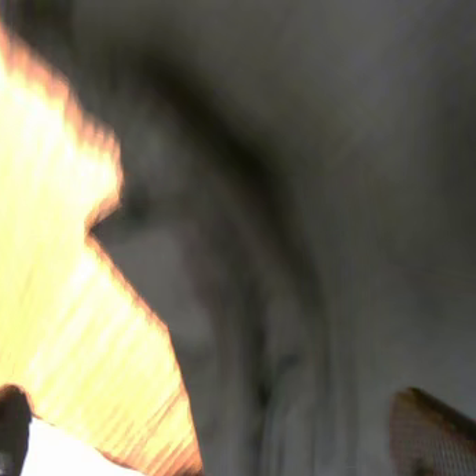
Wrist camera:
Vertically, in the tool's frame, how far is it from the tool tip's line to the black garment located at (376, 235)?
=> Nudge it 0.4 centimeters up.
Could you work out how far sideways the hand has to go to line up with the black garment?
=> About 6.3 centimeters to the right, I think.
